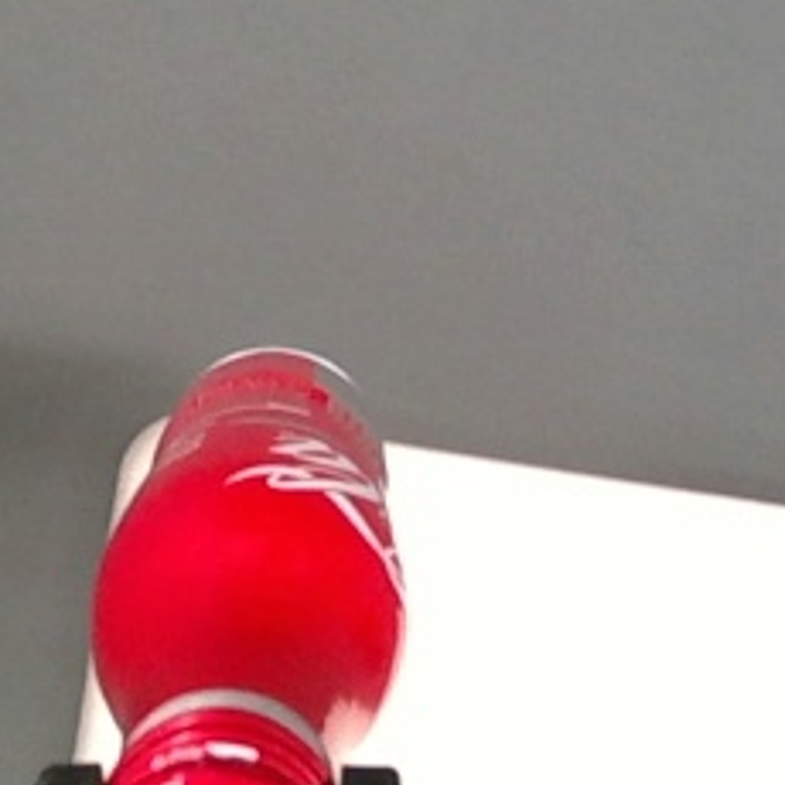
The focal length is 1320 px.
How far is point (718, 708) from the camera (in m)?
0.633
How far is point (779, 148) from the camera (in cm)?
55.0
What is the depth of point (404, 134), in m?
0.536
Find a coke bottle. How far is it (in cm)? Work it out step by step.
Pixel: (244, 592)
Edges: (97, 675), (394, 675)
Size in pixels = 394 - 97 = 297 px
Real size ≈ 4.3 cm
Distance = focal length * real size / size in pixels = 1320 * 4.3 / 297 = 19.1 cm
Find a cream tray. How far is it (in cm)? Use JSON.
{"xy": [680, 728], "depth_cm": 63.6}
